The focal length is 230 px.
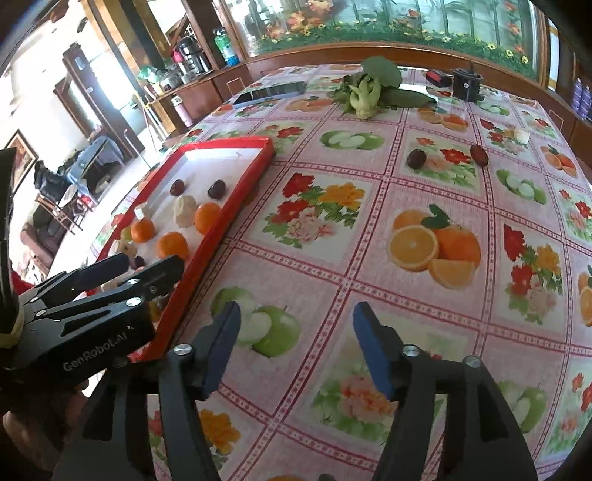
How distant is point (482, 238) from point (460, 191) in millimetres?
58

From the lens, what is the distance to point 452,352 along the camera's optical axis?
12.2 cm

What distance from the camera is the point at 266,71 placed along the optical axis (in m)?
1.098

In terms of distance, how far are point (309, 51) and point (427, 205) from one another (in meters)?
1.239

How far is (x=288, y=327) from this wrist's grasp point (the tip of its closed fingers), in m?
0.046

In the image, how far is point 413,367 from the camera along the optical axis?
6.2cm

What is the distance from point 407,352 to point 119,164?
4.520 metres

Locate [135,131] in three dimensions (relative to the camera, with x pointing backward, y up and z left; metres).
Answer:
(-3.110, 2.185, 3.002)

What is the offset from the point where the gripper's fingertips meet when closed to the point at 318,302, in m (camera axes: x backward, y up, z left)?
(-0.043, -0.006, -0.018)

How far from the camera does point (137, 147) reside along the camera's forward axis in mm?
2698

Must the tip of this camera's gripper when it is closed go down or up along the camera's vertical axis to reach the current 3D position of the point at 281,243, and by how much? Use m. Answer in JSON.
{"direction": "up", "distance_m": 0.039}

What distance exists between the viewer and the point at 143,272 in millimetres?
109

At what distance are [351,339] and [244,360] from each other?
0.275ft

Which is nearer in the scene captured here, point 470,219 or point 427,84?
point 470,219

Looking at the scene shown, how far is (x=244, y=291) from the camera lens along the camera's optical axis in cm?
19.4

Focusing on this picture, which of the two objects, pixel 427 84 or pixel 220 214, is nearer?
pixel 220 214

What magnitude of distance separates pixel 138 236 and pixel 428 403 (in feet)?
1.043

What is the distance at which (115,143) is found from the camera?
2.558 metres

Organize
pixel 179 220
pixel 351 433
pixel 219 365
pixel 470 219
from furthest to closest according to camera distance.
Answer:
pixel 179 220 > pixel 470 219 > pixel 351 433 > pixel 219 365

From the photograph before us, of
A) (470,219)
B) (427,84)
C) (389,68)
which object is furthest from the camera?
(427,84)

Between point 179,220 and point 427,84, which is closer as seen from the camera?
point 179,220

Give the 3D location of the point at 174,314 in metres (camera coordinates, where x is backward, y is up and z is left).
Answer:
(-0.177, -0.061, 0.107)

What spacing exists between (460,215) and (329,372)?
18.2 cm

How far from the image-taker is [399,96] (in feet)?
0.964

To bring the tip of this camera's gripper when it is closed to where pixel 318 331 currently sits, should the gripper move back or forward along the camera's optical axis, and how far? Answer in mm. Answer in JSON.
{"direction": "forward", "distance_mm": 30}

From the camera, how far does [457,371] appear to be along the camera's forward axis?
58mm

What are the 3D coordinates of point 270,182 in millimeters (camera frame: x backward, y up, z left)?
(-262, 76, 29)
